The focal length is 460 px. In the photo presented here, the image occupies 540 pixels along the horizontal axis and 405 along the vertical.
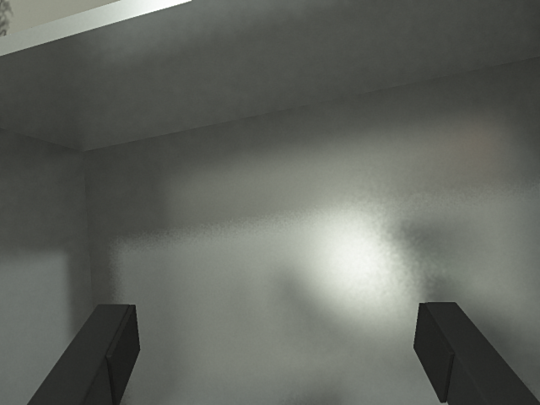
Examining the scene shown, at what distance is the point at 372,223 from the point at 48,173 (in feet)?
0.340

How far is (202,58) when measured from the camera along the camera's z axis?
0.342 feet

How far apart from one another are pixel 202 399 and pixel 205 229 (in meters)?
0.054

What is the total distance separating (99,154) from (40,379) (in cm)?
7.5

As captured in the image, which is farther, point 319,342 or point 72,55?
point 319,342

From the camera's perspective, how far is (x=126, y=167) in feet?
0.528

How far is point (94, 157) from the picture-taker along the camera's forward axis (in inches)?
6.51

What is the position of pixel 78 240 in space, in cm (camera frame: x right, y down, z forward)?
(-6.6, 1.3, 15.8)

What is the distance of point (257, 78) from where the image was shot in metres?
0.119

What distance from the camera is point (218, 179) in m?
0.151

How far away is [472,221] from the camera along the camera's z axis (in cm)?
12.8

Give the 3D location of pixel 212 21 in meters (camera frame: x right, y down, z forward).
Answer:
(-0.011, -0.035, 0.089)

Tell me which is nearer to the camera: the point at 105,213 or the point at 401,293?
the point at 401,293

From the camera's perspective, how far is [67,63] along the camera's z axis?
0.099 m

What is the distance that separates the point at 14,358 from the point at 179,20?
10.1 cm

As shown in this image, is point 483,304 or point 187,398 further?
point 187,398

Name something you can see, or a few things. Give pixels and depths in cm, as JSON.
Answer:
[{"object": "bin", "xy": [271, 192], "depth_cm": 14.5}]

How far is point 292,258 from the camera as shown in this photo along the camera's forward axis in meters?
0.141
